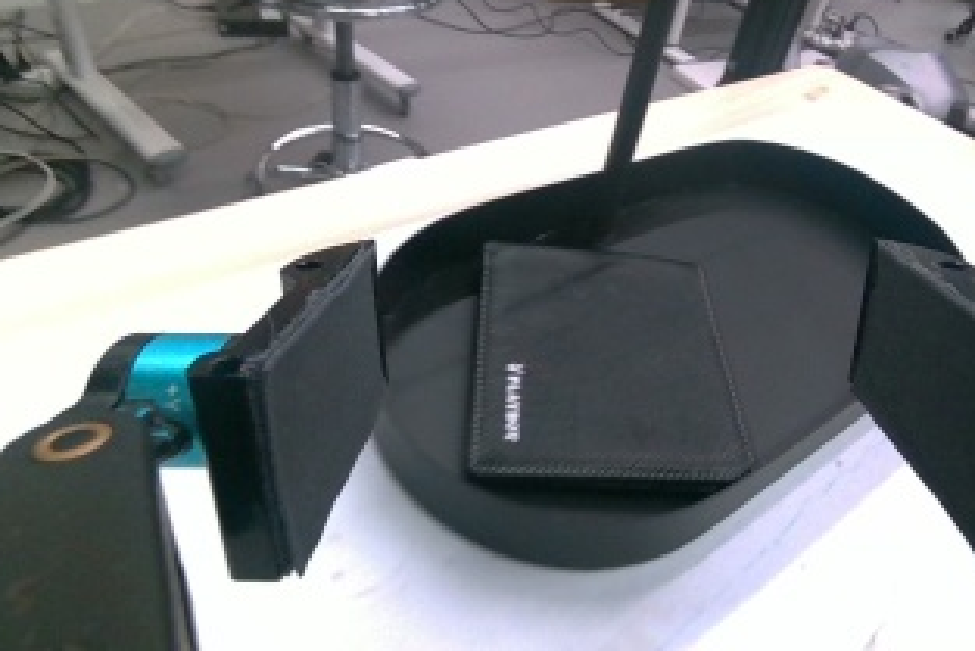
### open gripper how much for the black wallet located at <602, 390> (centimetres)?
Around 9.5 cm across.

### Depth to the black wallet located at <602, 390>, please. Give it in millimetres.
Close to 244 mm.

